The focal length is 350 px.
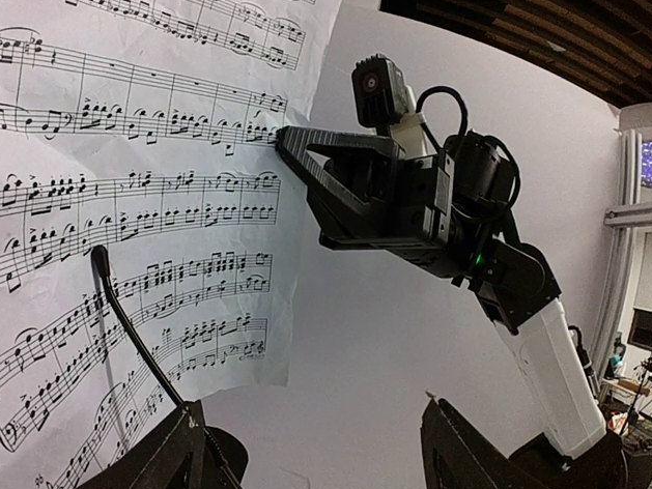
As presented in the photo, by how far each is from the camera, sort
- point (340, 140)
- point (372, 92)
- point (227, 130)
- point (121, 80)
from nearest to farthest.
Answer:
point (121, 80) < point (227, 130) < point (340, 140) < point (372, 92)

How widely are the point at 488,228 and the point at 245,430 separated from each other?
43.9 centimetres

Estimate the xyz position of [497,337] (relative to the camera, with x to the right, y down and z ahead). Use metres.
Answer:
(0.260, 0.141, 0.484)

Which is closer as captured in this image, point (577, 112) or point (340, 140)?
point (340, 140)

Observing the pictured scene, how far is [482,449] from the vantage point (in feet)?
0.21

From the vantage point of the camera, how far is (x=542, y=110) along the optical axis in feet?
1.56

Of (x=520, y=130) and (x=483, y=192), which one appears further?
(x=520, y=130)

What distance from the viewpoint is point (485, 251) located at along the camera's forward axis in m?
0.27

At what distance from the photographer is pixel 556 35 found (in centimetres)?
145.5

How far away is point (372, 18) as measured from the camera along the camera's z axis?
0.47 meters

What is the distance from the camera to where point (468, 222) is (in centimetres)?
27.9

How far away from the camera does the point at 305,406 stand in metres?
0.48

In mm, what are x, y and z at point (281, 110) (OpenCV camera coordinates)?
(-24, -73, 182)

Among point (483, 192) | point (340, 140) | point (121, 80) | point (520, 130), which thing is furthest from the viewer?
point (520, 130)

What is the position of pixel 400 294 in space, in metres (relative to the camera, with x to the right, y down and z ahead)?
(0.104, 0.070, 0.481)

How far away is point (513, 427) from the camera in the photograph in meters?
0.48

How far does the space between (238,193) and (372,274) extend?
335 millimetres

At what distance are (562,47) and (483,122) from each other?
182.0cm

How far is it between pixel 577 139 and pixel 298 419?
2.098 feet

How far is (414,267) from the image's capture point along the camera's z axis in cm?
48.1

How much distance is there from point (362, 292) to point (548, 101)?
1.456 feet

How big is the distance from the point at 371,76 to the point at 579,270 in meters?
0.48
